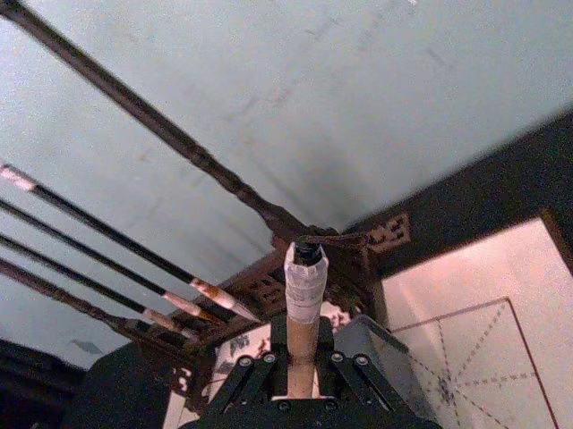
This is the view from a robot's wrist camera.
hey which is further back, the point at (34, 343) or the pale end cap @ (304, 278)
The point at (34, 343), I'd say.
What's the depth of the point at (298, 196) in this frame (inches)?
15.7 in or so.
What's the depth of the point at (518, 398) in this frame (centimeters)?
Its depth is about 20.2 cm.
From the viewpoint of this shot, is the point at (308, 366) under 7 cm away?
No
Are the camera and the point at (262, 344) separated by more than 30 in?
No
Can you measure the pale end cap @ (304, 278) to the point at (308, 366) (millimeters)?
Approximately 54 mm.
